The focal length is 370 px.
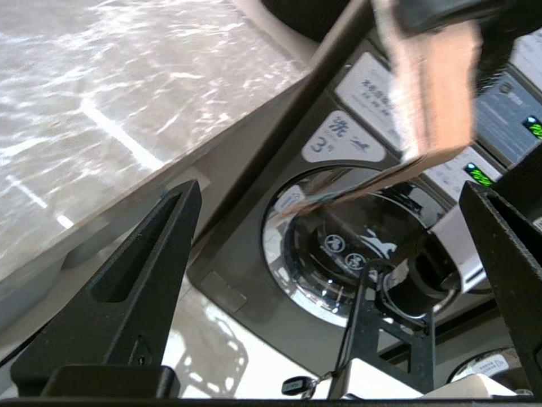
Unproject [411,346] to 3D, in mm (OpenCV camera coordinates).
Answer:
(217, 223, 554)

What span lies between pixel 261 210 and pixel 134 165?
0.598 metres

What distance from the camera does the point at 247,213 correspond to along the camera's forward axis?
102.3 centimetres

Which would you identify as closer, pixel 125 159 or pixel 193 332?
pixel 125 159

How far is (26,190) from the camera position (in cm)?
33.5

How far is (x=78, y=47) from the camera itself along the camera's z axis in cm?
49.3

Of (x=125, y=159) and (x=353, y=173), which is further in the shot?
(x=353, y=173)

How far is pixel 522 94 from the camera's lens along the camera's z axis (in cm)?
63.3

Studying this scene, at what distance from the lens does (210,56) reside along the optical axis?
66.6 centimetres

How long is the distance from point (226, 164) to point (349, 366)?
0.618 m

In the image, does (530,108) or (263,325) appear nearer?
(530,108)

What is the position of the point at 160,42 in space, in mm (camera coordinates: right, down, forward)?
(-178, -258, 607)

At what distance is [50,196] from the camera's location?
0.341 metres

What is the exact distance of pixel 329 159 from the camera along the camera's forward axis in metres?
0.844

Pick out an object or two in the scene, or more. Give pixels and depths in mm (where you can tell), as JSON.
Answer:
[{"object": "cardboard scrap", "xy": [433, 107]}, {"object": "counter", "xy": [52, 124], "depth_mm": 394}]

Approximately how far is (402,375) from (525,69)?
1.822 ft

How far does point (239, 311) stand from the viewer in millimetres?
1264

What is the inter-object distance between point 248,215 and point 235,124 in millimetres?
474
